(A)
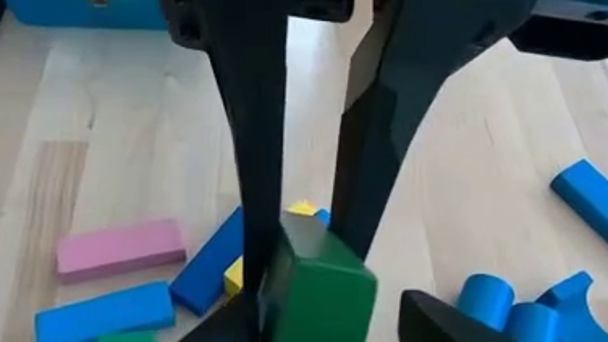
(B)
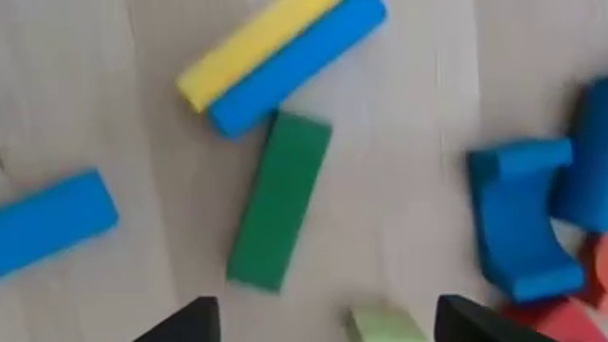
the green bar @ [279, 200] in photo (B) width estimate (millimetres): 24
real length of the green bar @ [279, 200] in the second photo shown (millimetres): 72
